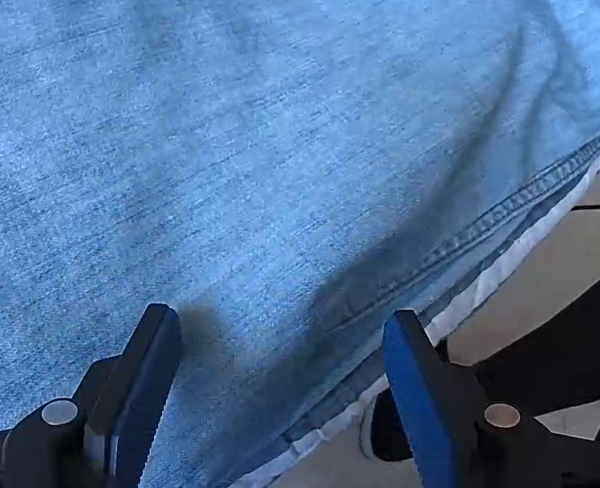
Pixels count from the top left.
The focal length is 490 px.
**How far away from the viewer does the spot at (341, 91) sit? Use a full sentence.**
Measured from the camera, the spot at (341, 91) is 16.5 centimeters away.

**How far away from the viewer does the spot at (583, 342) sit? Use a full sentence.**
Measured from the camera, the spot at (583, 342) is 41.8 centimeters away.

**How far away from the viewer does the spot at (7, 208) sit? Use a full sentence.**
Measured from the camera, the spot at (7, 208) is 11.1 centimeters away.

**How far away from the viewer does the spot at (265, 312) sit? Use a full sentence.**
Measured from the camera, the spot at (265, 312) is 14.2 centimeters away.

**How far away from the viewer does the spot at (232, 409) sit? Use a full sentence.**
Measured from the camera, the spot at (232, 409) is 13.5 centimeters away.

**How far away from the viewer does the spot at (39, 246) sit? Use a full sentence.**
Measured from the camera, the spot at (39, 246) is 11.4 centimeters away.

